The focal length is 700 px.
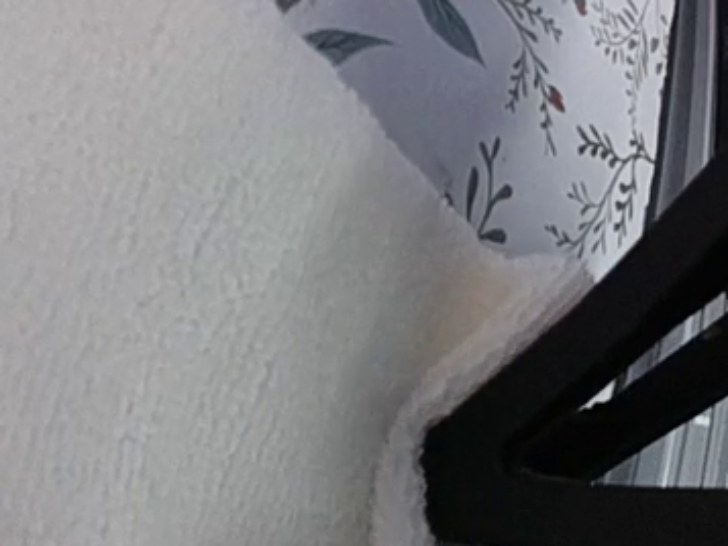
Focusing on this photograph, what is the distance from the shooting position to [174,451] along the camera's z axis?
7.5 cm

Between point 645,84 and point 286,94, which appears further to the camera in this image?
point 645,84

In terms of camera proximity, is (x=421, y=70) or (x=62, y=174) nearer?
(x=62, y=174)

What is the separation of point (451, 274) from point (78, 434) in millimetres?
73

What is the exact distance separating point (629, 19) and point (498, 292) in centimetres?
14.0

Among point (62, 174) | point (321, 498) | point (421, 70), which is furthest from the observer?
point (421, 70)

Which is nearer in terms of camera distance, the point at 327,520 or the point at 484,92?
the point at 327,520

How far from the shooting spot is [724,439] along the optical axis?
24.6 cm

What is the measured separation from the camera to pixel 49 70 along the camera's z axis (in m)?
0.068

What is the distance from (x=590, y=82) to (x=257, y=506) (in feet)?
0.497

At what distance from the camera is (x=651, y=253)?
0.284 feet

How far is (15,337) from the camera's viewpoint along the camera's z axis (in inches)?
2.48

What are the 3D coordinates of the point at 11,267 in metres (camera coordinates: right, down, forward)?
(-0.035, -0.001, 0.063)

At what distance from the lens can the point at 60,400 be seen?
6.6 cm

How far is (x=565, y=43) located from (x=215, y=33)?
11.9 centimetres

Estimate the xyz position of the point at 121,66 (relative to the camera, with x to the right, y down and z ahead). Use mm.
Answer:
(-28, -24, 75)

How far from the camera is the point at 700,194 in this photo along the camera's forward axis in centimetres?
8.3

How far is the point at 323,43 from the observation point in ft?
0.354

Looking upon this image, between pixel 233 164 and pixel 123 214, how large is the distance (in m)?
0.018

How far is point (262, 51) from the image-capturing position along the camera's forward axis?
0.093 metres

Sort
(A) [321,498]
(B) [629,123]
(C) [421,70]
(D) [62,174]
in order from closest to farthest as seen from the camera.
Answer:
(D) [62,174] → (A) [321,498] → (C) [421,70] → (B) [629,123]

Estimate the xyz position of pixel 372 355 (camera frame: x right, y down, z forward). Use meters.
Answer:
(0.001, 0.012, 0.101)

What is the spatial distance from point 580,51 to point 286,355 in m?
0.137
